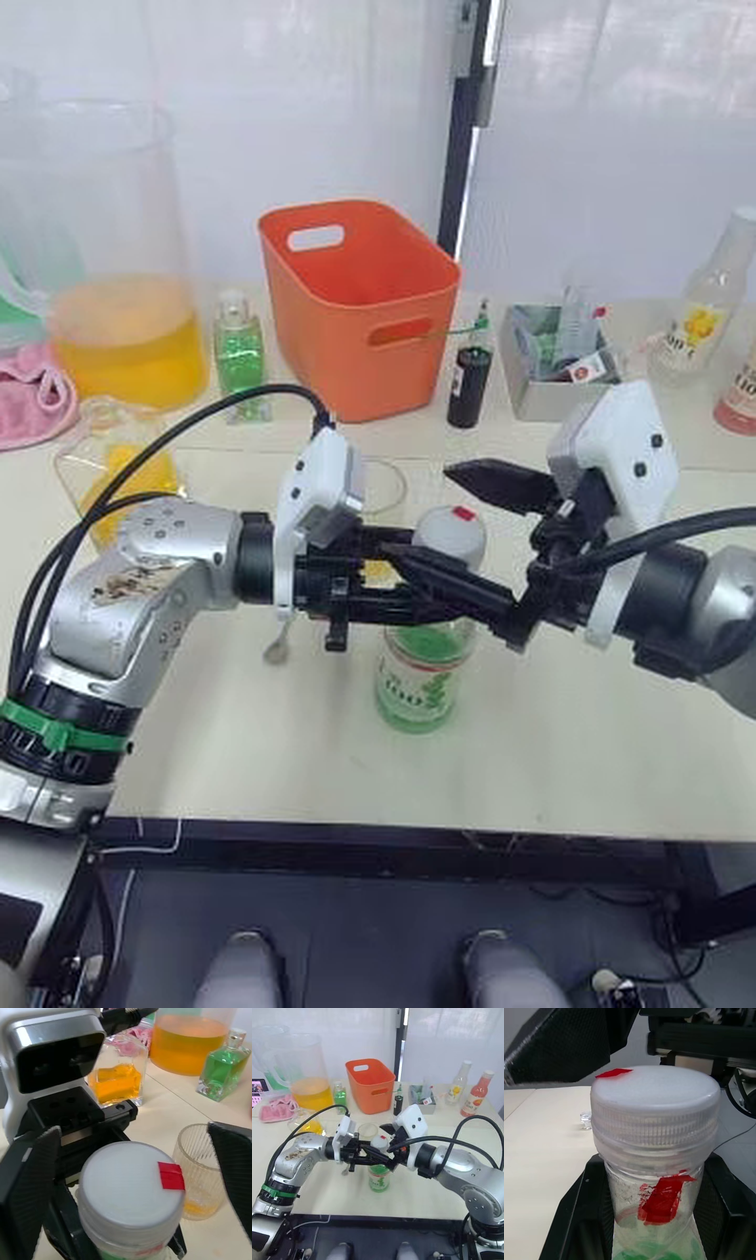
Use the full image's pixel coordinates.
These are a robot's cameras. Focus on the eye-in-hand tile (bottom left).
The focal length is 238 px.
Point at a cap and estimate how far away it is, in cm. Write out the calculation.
Pixel: (131, 1183)
Endpoints: (77, 1200), (183, 1200)
Size in the image = 183 - 77 = 106 px
Actual size ≈ 4.2 cm
Depth = focal length · actual size / size in the image = 238 · 4.2 / 106 = 9.4 cm
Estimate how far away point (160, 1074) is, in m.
0.55
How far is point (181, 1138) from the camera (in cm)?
25.2
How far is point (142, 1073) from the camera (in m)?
0.40
